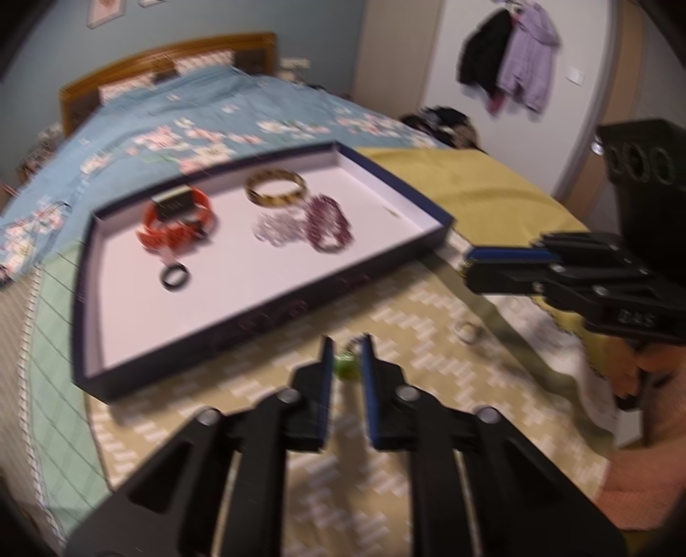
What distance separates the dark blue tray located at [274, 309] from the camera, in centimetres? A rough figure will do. 14
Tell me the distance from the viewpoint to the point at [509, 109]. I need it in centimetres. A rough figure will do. 114
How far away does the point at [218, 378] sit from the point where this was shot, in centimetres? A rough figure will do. 13
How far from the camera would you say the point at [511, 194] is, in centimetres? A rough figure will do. 35
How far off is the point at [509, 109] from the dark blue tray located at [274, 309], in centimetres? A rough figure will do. 178
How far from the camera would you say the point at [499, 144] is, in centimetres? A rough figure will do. 132
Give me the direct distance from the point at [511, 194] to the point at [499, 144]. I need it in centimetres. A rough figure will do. 139
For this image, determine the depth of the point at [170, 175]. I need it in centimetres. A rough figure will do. 36
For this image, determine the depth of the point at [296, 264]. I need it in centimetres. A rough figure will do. 19
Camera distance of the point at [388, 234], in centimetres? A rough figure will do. 23
